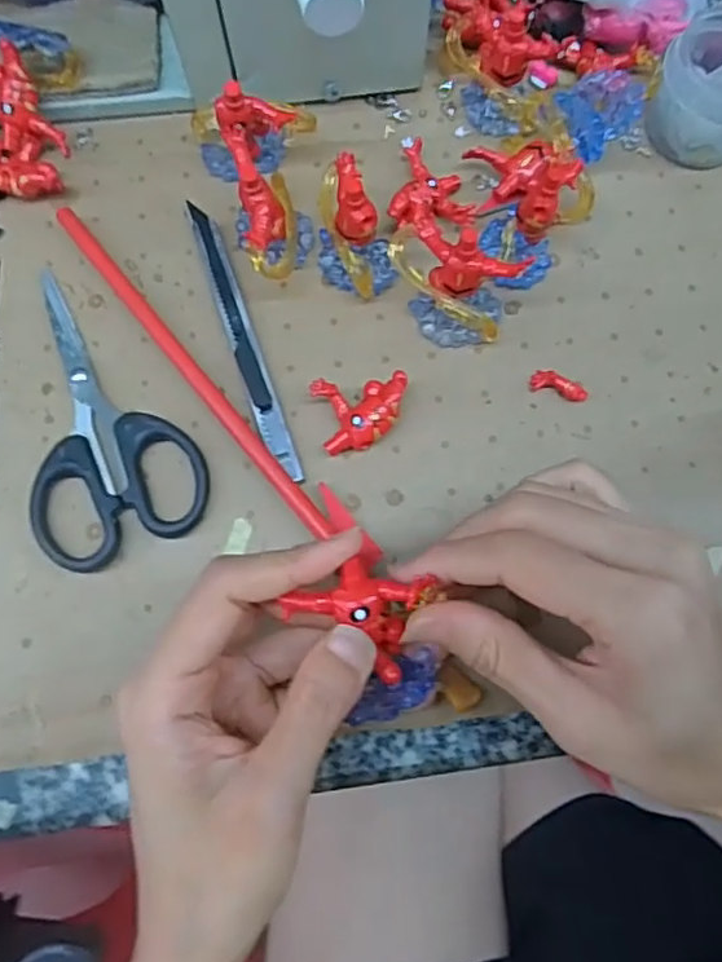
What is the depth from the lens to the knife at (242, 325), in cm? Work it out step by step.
Edge pixels: (198, 208), (288, 475)
Actual size across the view ≈ 11.9 cm
Size in the image = √((288 - 198)² + (475 - 208)²) = 282 px
Focal length ≈ 740 px
Depth = focal length × actual size / size in the image = 740 × 11.9 / 282 = 31.2 cm
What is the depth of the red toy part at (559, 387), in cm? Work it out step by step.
Edge pixels: (530, 378), (588, 394)
Actual size across the view ≈ 2.5 cm
Size in the image = √((588 - 530)² + (394 - 378)²) = 60 px
Depth = focal length × actual size / size in the image = 740 × 2.5 / 60 = 30.8 cm
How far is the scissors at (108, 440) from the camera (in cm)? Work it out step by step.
Edge pixels: (56, 279), (40, 548)
Actual size across the view ≈ 10.9 cm
Size in the image = √((56 - 40)² + (548 - 279)²) = 269 px
Depth = focal length × actual size / size in the image = 740 × 10.9 / 269 = 30.0 cm
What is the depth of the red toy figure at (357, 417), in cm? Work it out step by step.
Edge pixels: (309, 388), (406, 388)
Actual size across the view ≈ 3.9 cm
Size in the image = 406 - 309 = 97 px
Depth = focal length × actual size / size in the image = 740 × 3.9 / 97 = 29.8 cm
